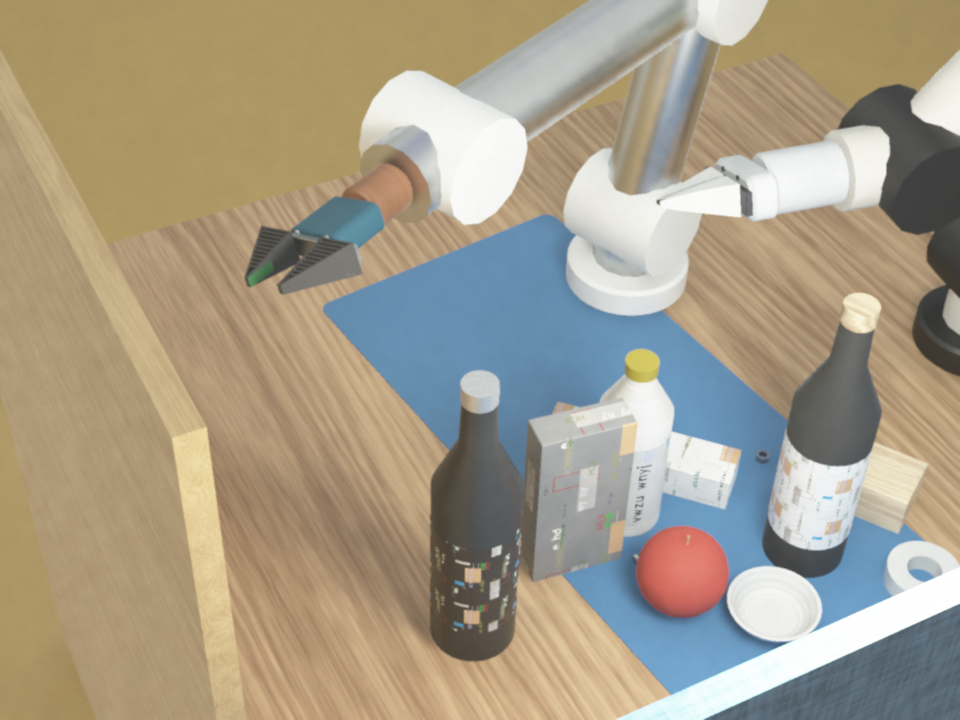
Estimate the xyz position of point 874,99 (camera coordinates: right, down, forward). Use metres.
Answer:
(0.359, -0.237, 1.438)

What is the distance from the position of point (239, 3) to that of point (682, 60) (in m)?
2.071

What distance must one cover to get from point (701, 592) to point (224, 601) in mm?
534

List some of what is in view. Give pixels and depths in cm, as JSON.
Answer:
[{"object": "bowl", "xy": [774, 604], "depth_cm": 143.1}]

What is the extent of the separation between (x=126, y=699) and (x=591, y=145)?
864 mm

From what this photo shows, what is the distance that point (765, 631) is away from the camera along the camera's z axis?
1408 millimetres

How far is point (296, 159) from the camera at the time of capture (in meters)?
3.037

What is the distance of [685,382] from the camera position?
5.407 feet

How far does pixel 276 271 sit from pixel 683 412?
50.6 centimetres

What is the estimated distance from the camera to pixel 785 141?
1975mm

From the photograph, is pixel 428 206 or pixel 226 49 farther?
pixel 226 49

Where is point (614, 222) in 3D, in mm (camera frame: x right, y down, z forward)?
(142, -145, 1663)

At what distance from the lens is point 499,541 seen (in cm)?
128.2

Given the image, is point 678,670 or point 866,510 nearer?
point 678,670

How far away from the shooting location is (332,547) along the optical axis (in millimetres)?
1475

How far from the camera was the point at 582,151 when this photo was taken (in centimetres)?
194.9

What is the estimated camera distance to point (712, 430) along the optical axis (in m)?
1.597

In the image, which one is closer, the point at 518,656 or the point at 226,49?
the point at 518,656
